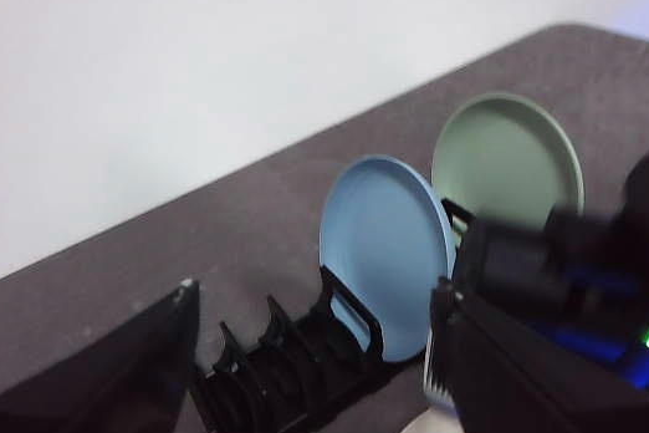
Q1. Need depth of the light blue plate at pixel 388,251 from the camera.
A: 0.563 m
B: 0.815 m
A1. A

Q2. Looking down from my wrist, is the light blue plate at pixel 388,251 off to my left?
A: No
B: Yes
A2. A

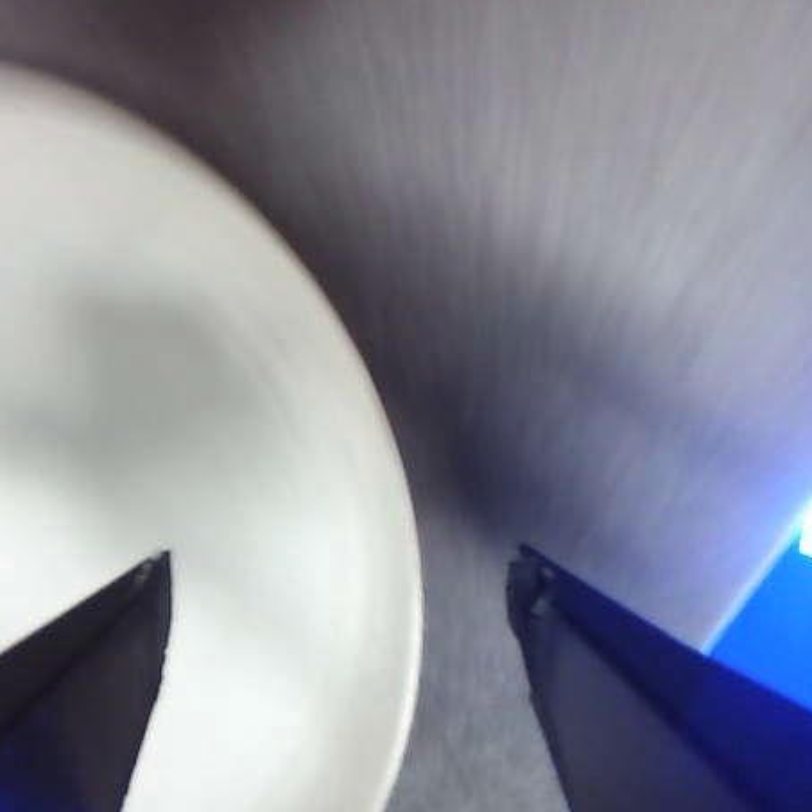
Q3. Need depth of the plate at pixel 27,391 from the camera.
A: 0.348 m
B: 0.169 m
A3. B

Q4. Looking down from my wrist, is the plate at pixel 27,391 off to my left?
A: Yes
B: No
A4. A

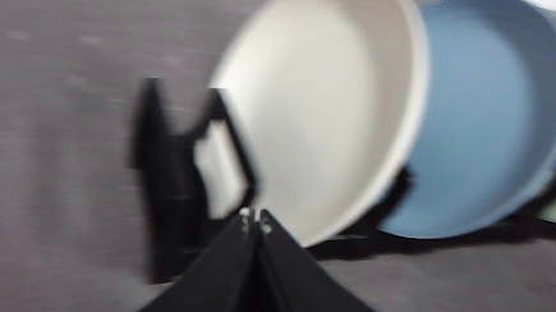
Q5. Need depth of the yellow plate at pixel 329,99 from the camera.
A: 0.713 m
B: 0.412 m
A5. B

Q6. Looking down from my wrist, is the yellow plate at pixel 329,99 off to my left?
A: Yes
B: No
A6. B

